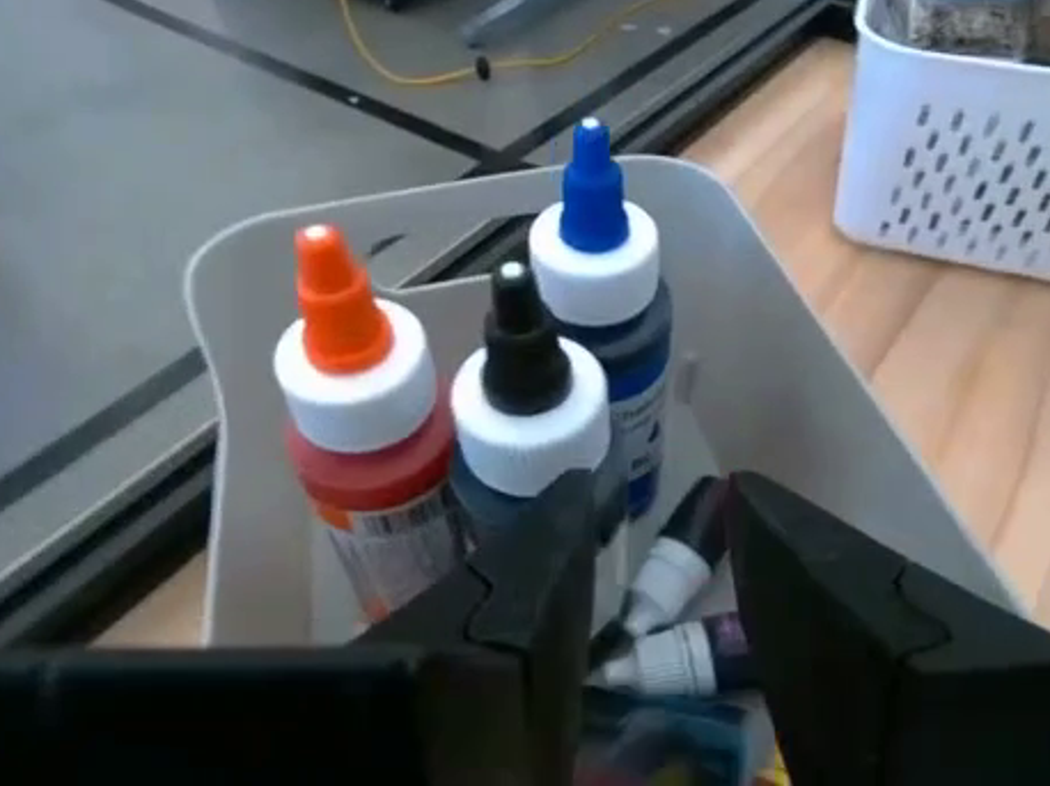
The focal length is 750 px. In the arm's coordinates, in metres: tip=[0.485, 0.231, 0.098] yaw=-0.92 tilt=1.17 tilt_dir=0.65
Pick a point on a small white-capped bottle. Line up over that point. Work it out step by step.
Small white-capped bottle: pixel (672, 661)
Going straight down, the gripper lands at: (642, 718)
Offset right in the image ~ 0.007 m
Offset up in the image ~ 0.013 m
Image right, in the arm's axes = (cos(yaw), sin(yaw)) = (cos(-0.92), sin(-0.92)) = (0.606, -0.796)
Image up, in the arm's axes = (-sin(yaw), cos(yaw)) = (0.796, 0.606)
Move = offset right * image right + offset up * image up = 0.007 * (0.606, -0.796) + 0.013 * (0.796, 0.606) = (0.015, 0.002) m
Target = tip + move = (0.485, 0.231) + (0.015, 0.002) = (0.500, 0.233) m
Distance to move = sqrt(0.015**2 + 0.002**2) = 0.015 m
Lined up before the move (within 0.02 m)? 0.015 < 0.02, so yes
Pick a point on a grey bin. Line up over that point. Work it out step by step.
Grey bin: pixel (778, 305)
Going straight down, the gripper lands at: (642, 718)
Offset right in the image ~ 0.035 m
Offset up in the image ~ 0.083 m
Image right, in the arm's axes = (cos(yaw), sin(yaw)) = (cos(-0.92), sin(-0.92)) = (0.606, -0.796)
Image up, in the arm's axes = (-sin(yaw), cos(yaw)) = (0.796, 0.606)
Move = offset right * image right + offset up * image up = 0.035 * (0.606, -0.796) + 0.083 * (0.796, 0.606) = (0.087, 0.022) m
Target = tip + move = (0.485, 0.231) + (0.087, 0.022) = (0.572, 0.253) m
Distance to move = sqrt(0.087**2 + 0.022**2) = 0.090 m
Lined up before the move (within 0.02 m)? 0.090 >= 0.02, so no
